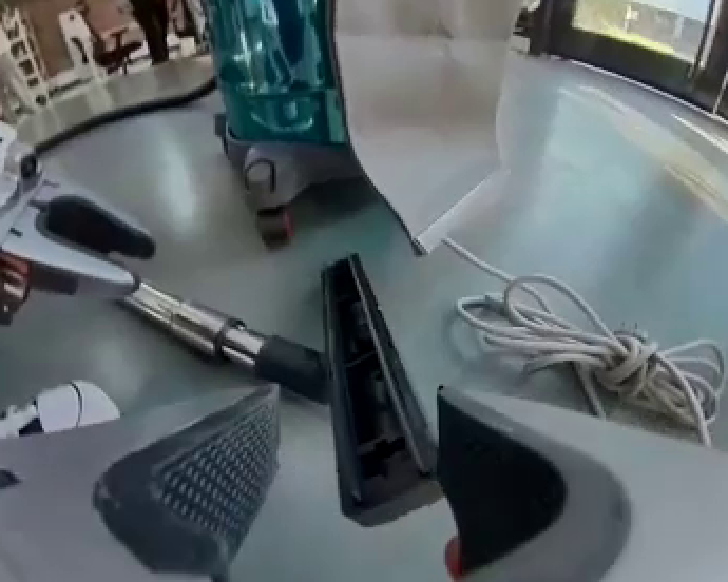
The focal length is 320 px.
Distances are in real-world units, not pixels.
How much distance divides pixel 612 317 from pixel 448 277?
18.6 centimetres

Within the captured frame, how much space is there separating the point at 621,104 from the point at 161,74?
2.113 meters

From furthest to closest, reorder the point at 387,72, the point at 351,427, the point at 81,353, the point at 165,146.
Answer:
the point at 165,146 → the point at 81,353 → the point at 387,72 → the point at 351,427

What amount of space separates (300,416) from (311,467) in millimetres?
43

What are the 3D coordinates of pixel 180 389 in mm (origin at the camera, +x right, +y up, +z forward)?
(-172, -98, 281)

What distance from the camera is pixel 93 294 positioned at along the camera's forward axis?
0.614 feet

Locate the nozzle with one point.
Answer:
(366, 386)

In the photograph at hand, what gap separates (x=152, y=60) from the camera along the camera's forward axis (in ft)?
7.037

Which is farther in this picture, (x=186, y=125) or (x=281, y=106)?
(x=186, y=125)

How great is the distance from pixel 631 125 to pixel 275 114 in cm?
86.7

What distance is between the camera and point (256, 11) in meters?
0.248

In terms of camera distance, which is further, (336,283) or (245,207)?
(245,207)

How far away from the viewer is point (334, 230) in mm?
412

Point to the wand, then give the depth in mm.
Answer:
[203, 323], 275 mm

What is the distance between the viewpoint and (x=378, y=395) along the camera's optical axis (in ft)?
0.513

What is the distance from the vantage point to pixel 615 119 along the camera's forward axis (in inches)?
24.68

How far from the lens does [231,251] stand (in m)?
0.396

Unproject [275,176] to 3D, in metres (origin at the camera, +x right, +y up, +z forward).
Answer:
(-0.105, 0.132, 0.347)

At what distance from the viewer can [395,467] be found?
13.1 centimetres
